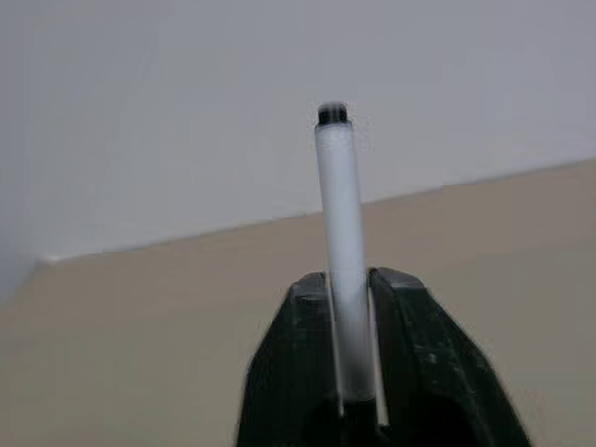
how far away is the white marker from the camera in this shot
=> roughly 9.4 centimeters
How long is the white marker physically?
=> roughly 6.6 centimeters
